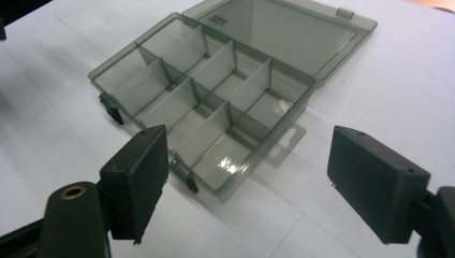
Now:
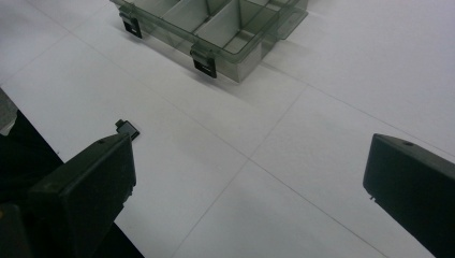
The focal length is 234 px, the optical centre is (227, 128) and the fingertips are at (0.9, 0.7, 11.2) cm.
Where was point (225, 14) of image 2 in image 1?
[215, 118]
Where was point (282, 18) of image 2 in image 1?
[273, 142]
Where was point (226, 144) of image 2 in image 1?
out of view
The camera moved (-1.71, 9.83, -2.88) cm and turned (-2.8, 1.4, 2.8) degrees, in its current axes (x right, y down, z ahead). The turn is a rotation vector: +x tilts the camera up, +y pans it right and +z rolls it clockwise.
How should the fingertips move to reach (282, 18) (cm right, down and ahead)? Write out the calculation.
In image 1: (273, 142)
Lens distortion: small
Corrected for the turn = (273, 142) rotated by (2.8, -1.4, -2.8) degrees = (267, 128)
Shift in y = 128 - 18 = 110 px
Pixels from centre = 128 - 128 = 0 px
Depth = (focal length * move down - pixels from centre * move ahead) / shift = (234 * 9.83 - 0 * (-2.88)) / 110 = (2300.22 - 0) / 110 = 2300.22 / 110 = 20.9 cm
Right of the camera = (x - centre x) * depth / focal length = (282 - 227) * 20.9 / 234 = 4.9 cm
Down from the camera = (y - centre y) * depth / focal length = (18 - 128) * 20.9 / 234 = -9.8 cm
Offset = (right, down, depth) - fingertips = (4.9, -9.8, 20.9) - (0.9, 0.7, 11.2) = (4.0, -10.5, 9.7) cm
Would the fingertips close on that exact spot? no
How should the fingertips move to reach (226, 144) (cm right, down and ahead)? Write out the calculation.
In image 1: out of view, so can't triangulate
Estimated depth ~ 20.7 cm
Right of the camera = (x - centre x) * depth / focal length = (226 - 227) * 20.7 / 234 = -0.1 cm
Down from the camera = (y - centre y) * depth / focal length = (144 - 128) * 20.7 / 234 = 1.4 cm
Offset = (right, down, depth) - fingertips = (-0.1, 1.4, 20.7) - (0.9, 0.7, 11.2) = (-1.0, 0.7, 9.5) cm
Would the fingertips close on that exact spot? no
